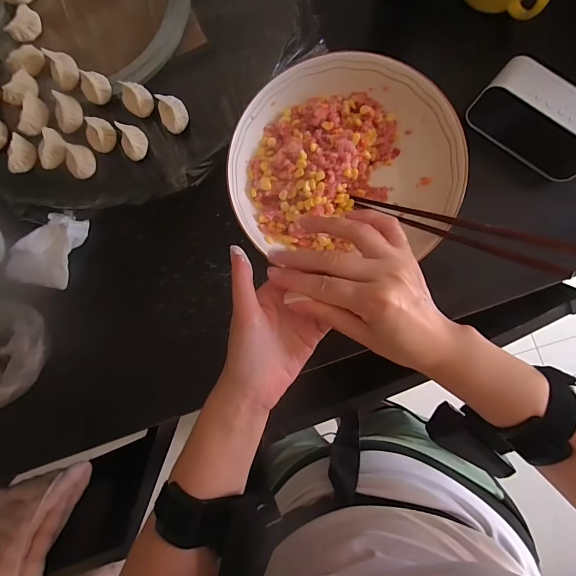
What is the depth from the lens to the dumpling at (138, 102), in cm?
47.3
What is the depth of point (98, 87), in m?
0.47
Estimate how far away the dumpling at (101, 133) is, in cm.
47.3
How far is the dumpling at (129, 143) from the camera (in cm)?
46.9
